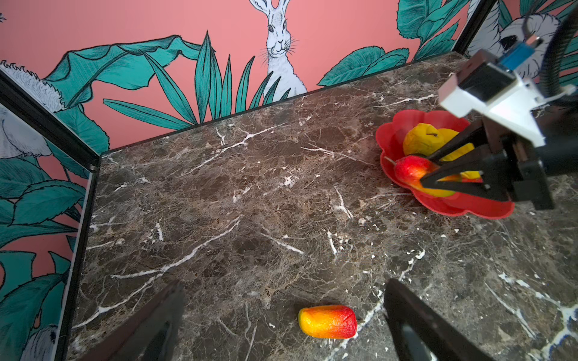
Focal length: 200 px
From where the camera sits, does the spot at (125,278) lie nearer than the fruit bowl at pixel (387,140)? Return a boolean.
true
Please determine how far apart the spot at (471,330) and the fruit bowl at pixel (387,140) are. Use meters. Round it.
0.31 m
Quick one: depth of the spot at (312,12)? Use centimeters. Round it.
48 cm
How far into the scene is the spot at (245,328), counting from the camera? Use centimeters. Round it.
30 cm
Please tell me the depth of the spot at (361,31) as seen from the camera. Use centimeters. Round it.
55 cm
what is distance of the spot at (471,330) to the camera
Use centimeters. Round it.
28 cm
